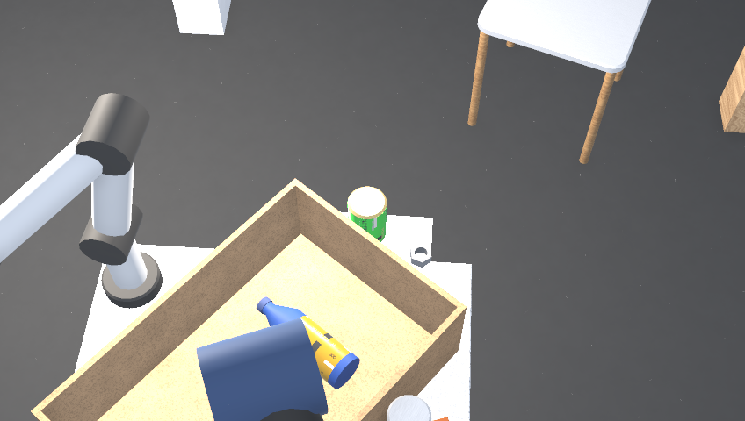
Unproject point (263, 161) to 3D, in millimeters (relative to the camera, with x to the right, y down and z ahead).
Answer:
(-349, -155, 3050)

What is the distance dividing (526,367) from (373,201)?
3.491 feet

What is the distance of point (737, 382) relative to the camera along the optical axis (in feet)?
8.65

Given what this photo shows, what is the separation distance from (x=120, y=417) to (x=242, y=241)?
37.2 cm

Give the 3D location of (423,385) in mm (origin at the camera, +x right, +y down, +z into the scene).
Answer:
(89, 310, 1691)

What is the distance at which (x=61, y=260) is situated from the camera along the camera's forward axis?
2.85 meters

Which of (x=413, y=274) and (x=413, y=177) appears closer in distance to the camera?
(x=413, y=274)

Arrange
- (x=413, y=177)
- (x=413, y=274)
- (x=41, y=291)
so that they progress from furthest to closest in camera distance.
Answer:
(x=413, y=177)
(x=41, y=291)
(x=413, y=274)

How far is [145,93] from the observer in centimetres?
320.5

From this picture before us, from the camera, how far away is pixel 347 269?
184.0cm

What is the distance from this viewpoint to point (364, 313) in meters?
1.79

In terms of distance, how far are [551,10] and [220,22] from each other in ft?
3.82

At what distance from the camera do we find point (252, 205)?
2957 millimetres

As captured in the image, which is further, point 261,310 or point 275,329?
point 261,310

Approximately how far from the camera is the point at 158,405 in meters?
1.69

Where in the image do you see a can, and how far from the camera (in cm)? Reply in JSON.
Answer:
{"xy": [369, 210], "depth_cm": 178.7}

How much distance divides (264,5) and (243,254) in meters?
1.88

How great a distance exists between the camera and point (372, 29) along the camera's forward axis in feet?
11.05
